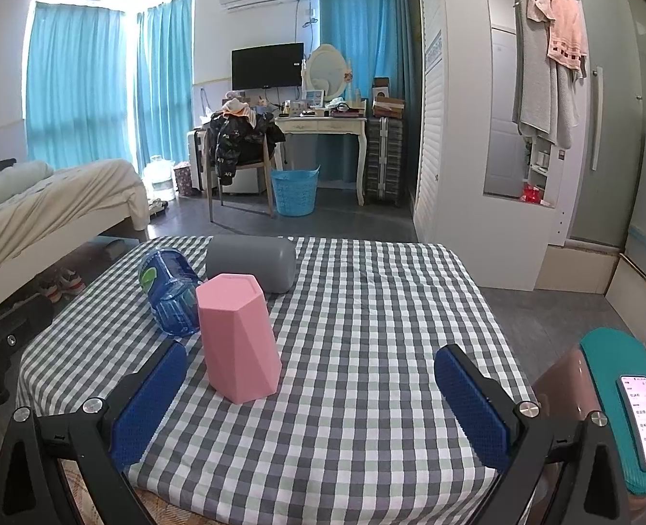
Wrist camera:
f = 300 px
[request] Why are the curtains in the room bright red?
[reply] The curtains aren't red; they are blue.
[request] Distance of the checked table near 385,344 from camera < 200 mm? Write 1 for yes and 0 for no.
[reply] 0
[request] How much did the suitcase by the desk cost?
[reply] I can't tell what the suitcase cost from a photo.
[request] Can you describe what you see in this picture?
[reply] I see a table with a black-and-white checked cloth between my gripper's jaws, holding a pink faceted object, a grey rounded object and a clear blue bottle, in a bedroom with a bed, a desk with a mirror, and blue curtains.
